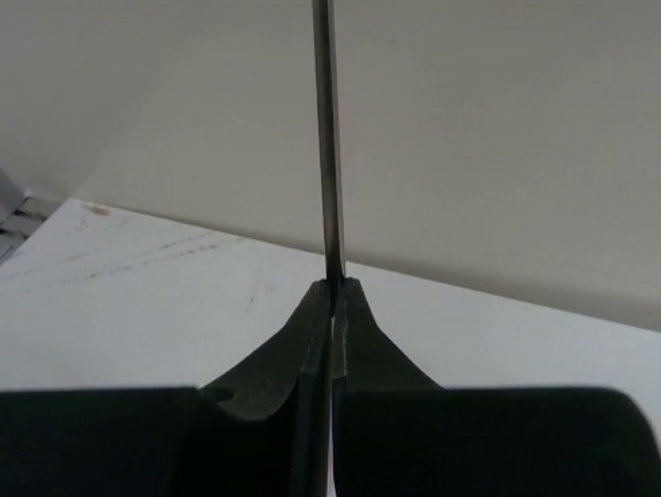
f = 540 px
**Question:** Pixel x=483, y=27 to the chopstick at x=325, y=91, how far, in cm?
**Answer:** 11.3 centimetres.

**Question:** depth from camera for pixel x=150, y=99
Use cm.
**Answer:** 42.2 centimetres.

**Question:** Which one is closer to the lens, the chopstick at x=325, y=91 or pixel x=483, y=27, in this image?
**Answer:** Pixel x=483, y=27.

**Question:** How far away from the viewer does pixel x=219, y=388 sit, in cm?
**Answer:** 8.0 centimetres.

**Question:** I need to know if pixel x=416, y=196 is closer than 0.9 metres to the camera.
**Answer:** Yes.

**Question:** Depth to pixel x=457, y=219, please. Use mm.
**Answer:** 387 millimetres.

